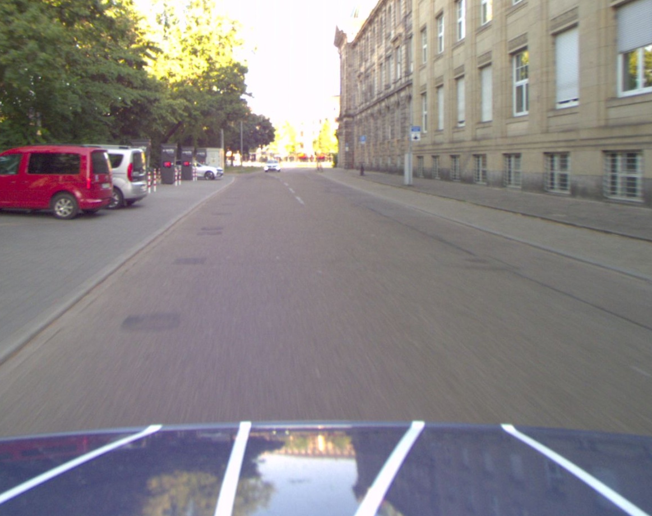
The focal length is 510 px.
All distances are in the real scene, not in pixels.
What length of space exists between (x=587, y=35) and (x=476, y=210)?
6.39 metres

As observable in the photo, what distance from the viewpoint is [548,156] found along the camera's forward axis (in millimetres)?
19226

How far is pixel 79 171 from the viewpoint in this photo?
445 inches

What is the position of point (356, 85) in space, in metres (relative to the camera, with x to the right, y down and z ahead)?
(3.39, -21.34, 61.46)

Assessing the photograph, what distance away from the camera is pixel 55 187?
1133 cm

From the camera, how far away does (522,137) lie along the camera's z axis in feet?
68.5

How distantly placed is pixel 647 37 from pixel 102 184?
587 inches

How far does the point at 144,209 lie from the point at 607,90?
47.1ft

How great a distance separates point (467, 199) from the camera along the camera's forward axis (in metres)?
19.3

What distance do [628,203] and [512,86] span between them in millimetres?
8613

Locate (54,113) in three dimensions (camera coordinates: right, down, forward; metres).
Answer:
(-10.77, -5.64, 18.13)

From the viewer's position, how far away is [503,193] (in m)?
21.0

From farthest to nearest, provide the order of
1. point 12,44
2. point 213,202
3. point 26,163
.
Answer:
point 213,202
point 12,44
point 26,163

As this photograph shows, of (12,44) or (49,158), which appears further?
(12,44)

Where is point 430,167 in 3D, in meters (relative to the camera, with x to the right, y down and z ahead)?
(6.15, -5.85, 32.52)

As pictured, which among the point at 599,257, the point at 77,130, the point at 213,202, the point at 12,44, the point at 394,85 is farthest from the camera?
the point at 394,85

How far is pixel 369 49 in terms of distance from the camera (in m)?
53.6

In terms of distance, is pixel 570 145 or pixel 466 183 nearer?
pixel 570 145

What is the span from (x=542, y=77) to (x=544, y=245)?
11.0m

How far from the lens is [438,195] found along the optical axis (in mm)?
21206

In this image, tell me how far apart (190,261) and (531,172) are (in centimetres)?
1573

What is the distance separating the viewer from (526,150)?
20484 millimetres

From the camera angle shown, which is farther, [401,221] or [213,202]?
[213,202]
